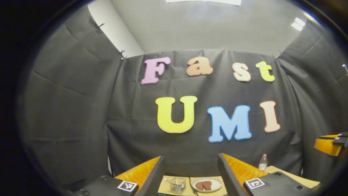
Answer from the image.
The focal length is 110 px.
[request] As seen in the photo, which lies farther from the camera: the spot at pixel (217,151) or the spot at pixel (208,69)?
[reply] the spot at pixel (208,69)
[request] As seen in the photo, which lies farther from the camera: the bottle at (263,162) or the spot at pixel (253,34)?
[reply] the spot at pixel (253,34)
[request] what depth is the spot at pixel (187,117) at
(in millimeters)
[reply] 870 millimeters
